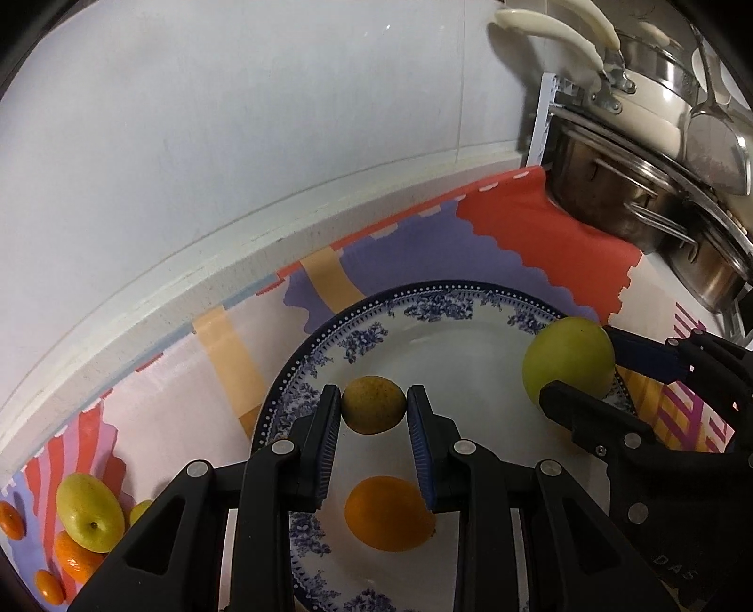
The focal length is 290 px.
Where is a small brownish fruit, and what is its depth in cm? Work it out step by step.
Location: (373, 404)
Endpoints: (373, 375), (373, 434)
Span in the image = 434 - 375 = 59 px
Physical span ≈ 2.4 cm
Distance from the camera = focal length × physical span / span in the image = 290 × 2.4 / 59 = 11.8 cm
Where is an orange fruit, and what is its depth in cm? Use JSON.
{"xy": [388, 513], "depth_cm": 9.1}
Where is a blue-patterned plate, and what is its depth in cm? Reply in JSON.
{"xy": [371, 329], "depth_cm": 16.9}
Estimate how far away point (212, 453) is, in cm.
13.1
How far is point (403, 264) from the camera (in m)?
0.210
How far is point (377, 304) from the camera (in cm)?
17.6
